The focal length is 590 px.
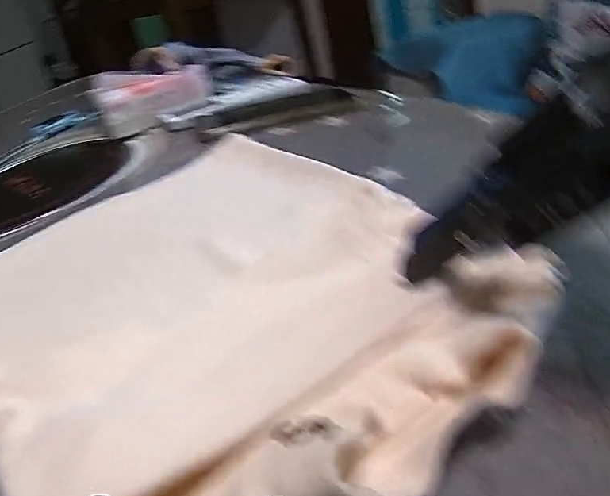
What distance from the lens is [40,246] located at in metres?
0.384

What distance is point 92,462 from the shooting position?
0.603 feet

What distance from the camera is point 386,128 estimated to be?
506 mm

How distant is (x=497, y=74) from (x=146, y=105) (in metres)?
1.233

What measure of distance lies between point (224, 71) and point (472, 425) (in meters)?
0.586

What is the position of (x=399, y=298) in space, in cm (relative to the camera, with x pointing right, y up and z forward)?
(4.3, -2.2, 26.4)

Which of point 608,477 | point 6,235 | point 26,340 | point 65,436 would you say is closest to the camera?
point 608,477

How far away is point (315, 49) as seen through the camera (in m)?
2.844

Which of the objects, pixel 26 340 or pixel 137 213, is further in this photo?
pixel 137 213

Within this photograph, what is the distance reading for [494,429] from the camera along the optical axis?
0.202 meters

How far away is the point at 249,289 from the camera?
28.8 cm

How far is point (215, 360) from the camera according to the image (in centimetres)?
23.4

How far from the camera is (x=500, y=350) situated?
0.681 ft

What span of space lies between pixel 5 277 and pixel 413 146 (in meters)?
0.318

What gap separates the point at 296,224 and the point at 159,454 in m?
0.190

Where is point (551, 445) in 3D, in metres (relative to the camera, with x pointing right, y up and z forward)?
(0.092, -0.065, 0.191)

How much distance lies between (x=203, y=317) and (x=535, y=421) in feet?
0.501

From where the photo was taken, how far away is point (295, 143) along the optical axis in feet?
1.651

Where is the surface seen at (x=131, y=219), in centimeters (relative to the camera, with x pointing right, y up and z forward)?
(-11.9, 2.2, 39.8)

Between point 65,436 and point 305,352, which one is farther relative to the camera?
point 305,352

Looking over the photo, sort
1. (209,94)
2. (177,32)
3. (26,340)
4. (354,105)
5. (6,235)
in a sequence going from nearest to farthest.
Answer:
1. (26,340)
2. (6,235)
3. (354,105)
4. (209,94)
5. (177,32)

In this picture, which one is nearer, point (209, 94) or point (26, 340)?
point (26, 340)

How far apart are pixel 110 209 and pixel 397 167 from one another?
0.696 ft
